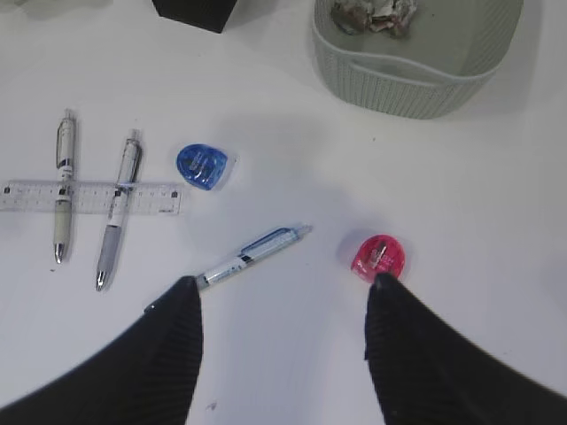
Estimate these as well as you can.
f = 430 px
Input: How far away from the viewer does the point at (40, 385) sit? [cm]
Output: ~34.6cm
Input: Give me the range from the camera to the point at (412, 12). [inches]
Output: ~16.5in
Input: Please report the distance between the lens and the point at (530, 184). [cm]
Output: ~37.4cm
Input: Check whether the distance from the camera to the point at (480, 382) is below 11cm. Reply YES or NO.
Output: YES
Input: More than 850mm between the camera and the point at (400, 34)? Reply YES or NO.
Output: NO
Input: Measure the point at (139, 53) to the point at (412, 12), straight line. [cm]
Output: ~27.2cm
